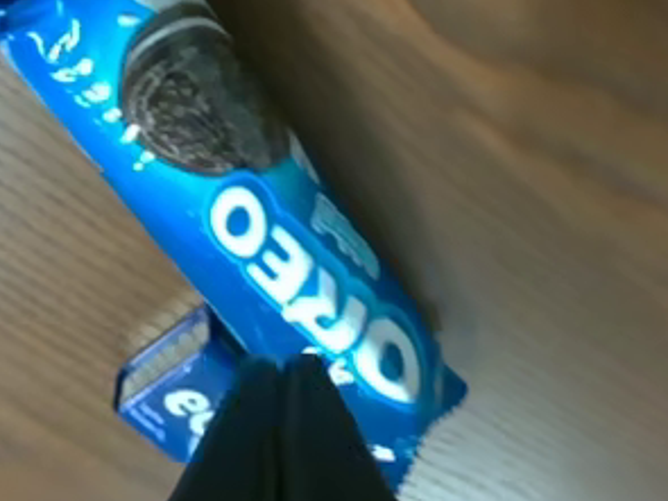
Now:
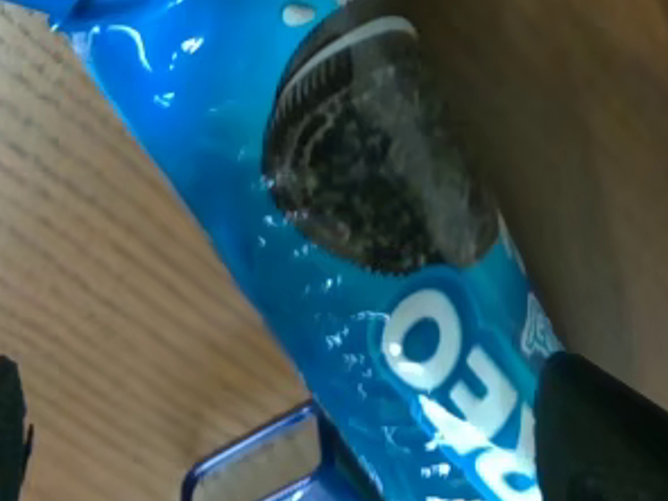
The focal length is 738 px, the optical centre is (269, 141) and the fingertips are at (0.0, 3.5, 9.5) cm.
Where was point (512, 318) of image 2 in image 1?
[303, 208]
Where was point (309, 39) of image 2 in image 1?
[136, 33]
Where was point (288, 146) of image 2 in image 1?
[132, 97]
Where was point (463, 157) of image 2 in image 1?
[258, 104]
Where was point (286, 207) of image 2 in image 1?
[138, 137]
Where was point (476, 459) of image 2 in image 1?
[290, 305]
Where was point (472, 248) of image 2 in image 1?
[266, 160]
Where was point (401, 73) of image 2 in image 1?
[202, 51]
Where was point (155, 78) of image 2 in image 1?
[49, 63]
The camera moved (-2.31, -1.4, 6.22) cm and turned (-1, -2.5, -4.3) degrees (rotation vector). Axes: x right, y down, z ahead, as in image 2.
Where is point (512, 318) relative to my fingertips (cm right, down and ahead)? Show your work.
In image 1: (303, 208)
Lens distortion: small
With the camera's turn undone = (303, 208) rotated by (1, 2.5, 4.3) degrees = (331, 199)
Shift in x = 331 - 512 = -181 px
Pixels from centre = 331 - 269 = 62 px
Depth = (focal length * move right - pixels from centre * move ahead) / shift = (738 * (-2.31) - 62 * 6.22) / (-181) = (-1704.78 - 385.64) / (-181) = -2090.42 / (-181) = 11.5 cm
Right of the camera = (x - centre x) * depth / focal length = (512 - 269) * 11.5 / 738 = 3.8 cm
Down from the camera = (y - centre y) * depth / focal length = (318 - 141) * 11.5 / 738 = 2.8 cm
Offset = (right, down, depth) - fingertips = (3.8, 2.8, 11.5) - (0.0, 3.5, 9.5) = (3.8, -0.7, 2.0) cm
Is that point where the fingertips would close? no
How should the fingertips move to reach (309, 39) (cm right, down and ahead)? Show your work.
In image 1: (136, 33)
Lens distortion: small
With the camera's turn undone = (136, 33) rotated by (1, 2.5, 4.3) degrees = (178, 12)
Shift in x = 178 - 309 = -131 px
Pixels from centre = 178 - 269 = -91 px
Depth = (focal length * move right - pixels from centre * move ahead) / shift = (738 * (-2.31) - (-91) * 6.22) / (-131) = (-1704.78 - (-566.02)) / (-131) = -1138.76 / (-131) = 8.7 cm
Right of the camera = (x - centre x) * depth / focal length = (309 - 269) * 8.7 / 738 = 0.5 cm
Down from the camera = (y - centre y) * depth / focal length = (39 - 141) * 8.7 / 738 = -1.2 cm
Offset = (right, down, depth) - fingertips = (0.5, -1.2, 8.7) - (0.0, 3.5, 9.5) = (0.5, -4.7, -0.8) cm
Is that point where the fingertips would close? no
